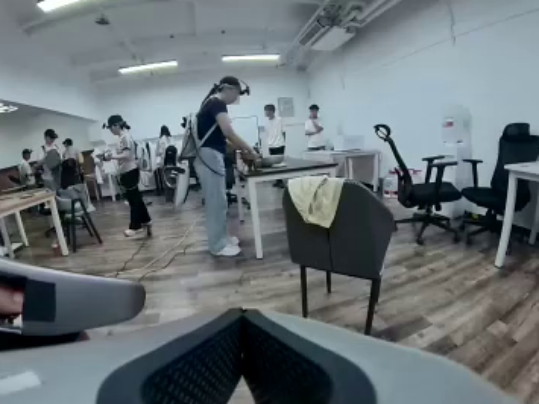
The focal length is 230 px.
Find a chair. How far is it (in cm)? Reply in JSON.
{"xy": [339, 230], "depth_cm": 76.6}
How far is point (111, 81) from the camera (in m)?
4.805
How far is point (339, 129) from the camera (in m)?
4.597
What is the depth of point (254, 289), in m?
1.465
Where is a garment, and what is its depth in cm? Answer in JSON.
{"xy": [318, 198], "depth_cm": 73.4}
